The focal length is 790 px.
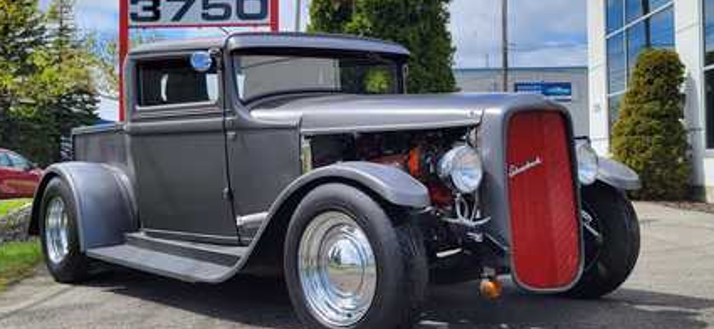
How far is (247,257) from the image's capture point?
4201 mm

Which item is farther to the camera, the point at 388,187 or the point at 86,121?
the point at 86,121

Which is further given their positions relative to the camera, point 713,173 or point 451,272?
point 713,173

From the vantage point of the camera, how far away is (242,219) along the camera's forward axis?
4.72m

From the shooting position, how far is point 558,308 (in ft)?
15.4

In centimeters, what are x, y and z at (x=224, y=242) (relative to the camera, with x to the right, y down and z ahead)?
(-81, 48, 486)

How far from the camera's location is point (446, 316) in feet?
14.7

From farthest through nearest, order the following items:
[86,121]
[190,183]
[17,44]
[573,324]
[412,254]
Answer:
1. [86,121]
2. [17,44]
3. [190,183]
4. [573,324]
5. [412,254]

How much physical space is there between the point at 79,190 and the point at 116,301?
891mm

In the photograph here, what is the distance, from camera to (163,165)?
519 cm

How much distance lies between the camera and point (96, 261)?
19.1 ft

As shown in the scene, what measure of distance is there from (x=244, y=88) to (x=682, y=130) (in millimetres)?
8926

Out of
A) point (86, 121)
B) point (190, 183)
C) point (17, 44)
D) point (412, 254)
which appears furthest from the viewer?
point (86, 121)

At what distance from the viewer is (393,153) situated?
4.27m

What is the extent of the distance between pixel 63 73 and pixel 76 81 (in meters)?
0.29

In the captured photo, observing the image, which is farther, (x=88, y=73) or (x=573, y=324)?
(x=88, y=73)

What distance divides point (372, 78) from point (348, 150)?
118 cm

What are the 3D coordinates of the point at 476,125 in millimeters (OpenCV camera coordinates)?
(580, -192, 3867)

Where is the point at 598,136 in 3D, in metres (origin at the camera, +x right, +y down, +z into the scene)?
(5.01, -0.58, 16.51)

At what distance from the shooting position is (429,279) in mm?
3913

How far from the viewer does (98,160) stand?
19.9 feet

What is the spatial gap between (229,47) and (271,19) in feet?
12.7

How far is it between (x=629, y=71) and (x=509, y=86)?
3266 centimetres
